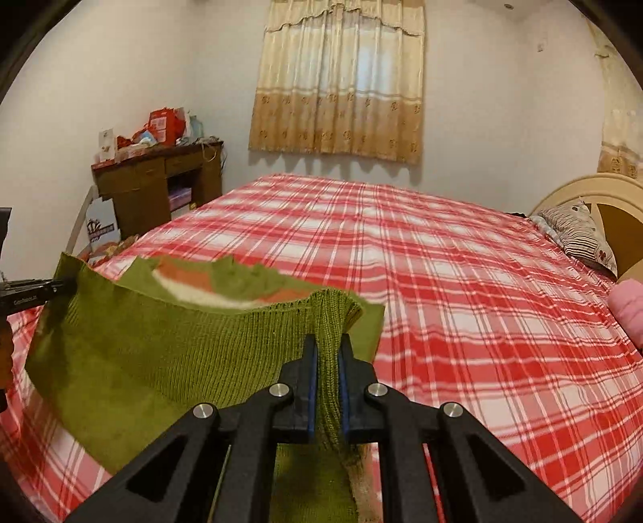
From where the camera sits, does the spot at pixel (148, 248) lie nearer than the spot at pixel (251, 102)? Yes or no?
yes
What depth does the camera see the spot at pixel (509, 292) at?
419 mm
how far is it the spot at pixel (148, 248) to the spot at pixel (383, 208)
730 mm
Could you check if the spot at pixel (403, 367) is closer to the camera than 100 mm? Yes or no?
no
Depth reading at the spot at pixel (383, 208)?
822 mm
